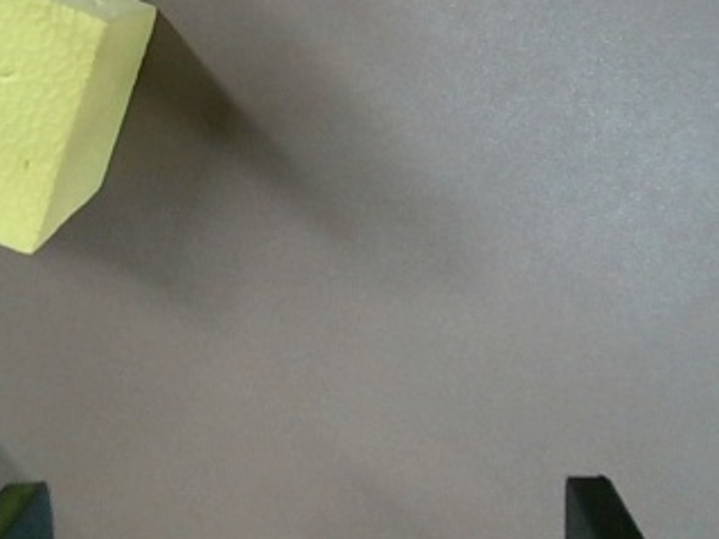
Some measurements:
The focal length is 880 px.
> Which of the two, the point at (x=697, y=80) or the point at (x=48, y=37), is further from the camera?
The point at (x=697, y=80)
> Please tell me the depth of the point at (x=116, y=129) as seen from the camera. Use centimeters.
25.5 cm
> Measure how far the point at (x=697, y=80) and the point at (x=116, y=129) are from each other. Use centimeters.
17.5 cm
